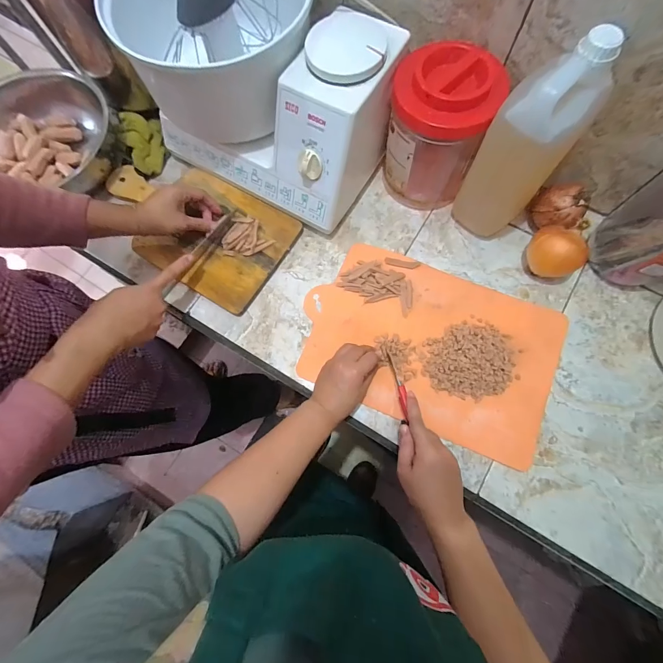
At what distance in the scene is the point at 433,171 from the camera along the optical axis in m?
0.541

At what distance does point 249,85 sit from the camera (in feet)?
1.465

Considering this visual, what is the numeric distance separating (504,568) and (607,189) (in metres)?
1.142

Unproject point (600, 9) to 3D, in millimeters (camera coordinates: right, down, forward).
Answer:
(283, -339, 354)

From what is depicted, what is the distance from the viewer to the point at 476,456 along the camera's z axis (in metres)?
0.462

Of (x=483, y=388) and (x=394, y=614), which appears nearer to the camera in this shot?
(x=394, y=614)

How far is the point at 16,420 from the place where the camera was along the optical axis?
313mm

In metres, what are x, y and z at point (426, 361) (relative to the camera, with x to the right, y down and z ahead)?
(0.140, 0.044, 0.496)

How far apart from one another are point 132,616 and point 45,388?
9.46 inches

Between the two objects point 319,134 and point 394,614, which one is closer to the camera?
point 394,614

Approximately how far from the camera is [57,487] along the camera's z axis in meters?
0.961

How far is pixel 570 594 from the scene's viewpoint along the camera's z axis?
1061 millimetres

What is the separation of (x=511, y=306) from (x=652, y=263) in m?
0.172

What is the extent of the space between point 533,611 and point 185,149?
5.309 ft

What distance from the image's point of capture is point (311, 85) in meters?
0.415

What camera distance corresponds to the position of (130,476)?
120.9 cm

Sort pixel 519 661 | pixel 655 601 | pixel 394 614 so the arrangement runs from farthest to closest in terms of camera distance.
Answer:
1. pixel 655 601
2. pixel 519 661
3. pixel 394 614

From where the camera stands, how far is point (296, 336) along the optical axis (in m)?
0.520

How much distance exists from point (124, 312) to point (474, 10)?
566mm

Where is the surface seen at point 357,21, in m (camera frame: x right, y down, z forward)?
(0.033, -0.383, 0.415)

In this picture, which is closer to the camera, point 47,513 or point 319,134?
point 319,134

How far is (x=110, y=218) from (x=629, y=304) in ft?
2.517

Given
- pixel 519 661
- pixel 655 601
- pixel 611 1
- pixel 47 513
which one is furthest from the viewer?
pixel 47 513
